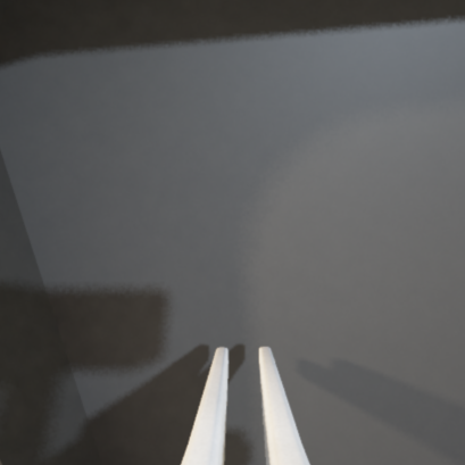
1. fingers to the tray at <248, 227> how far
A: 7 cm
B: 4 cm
B
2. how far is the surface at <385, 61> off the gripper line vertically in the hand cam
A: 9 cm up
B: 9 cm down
A
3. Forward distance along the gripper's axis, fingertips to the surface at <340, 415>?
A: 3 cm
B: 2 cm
B
